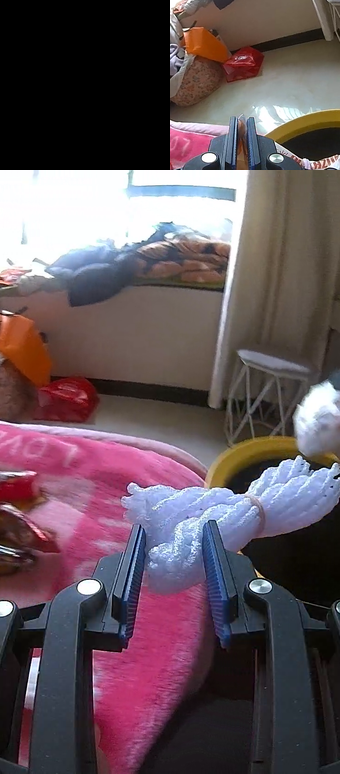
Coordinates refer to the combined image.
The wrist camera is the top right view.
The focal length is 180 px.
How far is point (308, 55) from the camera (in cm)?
128.6
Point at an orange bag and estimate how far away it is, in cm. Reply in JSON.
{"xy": [203, 45], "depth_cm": 149.9}
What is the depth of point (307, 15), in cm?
125.6
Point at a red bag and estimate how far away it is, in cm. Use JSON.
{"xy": [243, 63], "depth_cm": 148.6}
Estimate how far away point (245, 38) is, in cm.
164.9
